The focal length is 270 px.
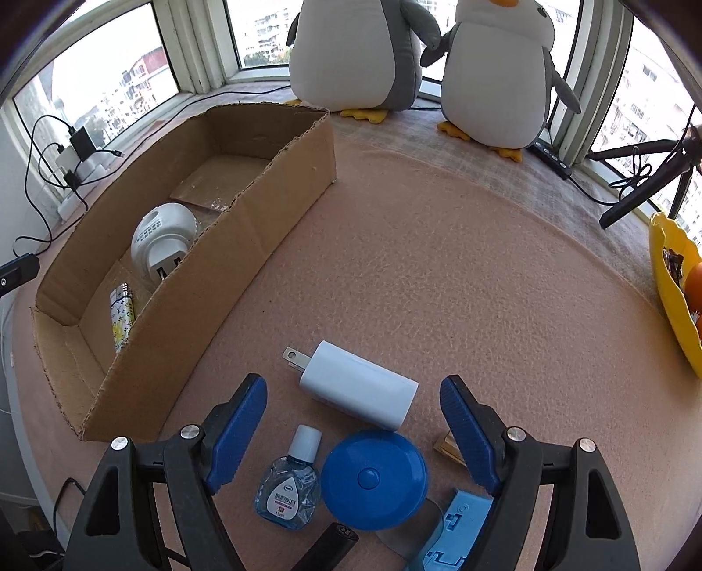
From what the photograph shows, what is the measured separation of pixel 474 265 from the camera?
0.170m

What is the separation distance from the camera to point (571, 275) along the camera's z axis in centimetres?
16.4

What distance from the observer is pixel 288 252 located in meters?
0.180

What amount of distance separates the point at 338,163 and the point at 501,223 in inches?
5.97

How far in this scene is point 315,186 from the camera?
0.604 ft

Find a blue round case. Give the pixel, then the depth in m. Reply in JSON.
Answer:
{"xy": [372, 479], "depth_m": 0.100}

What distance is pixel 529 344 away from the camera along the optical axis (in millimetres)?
144

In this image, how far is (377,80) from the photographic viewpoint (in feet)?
0.737

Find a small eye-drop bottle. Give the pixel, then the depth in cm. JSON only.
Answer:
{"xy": [289, 483], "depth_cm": 10.4}

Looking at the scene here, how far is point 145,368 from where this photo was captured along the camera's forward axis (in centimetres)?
10.1

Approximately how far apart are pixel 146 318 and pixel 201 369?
0.203 ft

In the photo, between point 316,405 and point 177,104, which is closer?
point 316,405

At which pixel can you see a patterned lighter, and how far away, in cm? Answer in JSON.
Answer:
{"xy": [120, 314], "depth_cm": 14.5}

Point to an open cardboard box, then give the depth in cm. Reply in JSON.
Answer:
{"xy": [245, 246], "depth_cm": 14.3}

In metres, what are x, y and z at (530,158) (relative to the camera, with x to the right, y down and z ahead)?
(0.214, -0.177, 0.238)

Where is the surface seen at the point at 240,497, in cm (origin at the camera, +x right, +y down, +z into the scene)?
(-6.1, 10.5, 11.2)

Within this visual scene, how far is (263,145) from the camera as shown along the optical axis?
214 millimetres

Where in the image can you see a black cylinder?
(329, 545)

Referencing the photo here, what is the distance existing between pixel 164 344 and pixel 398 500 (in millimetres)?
129

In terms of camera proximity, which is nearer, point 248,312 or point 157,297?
point 157,297

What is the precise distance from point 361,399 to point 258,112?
23.8cm

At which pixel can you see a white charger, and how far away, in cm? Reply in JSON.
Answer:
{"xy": [357, 384], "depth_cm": 10.7}

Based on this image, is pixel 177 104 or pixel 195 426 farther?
pixel 177 104
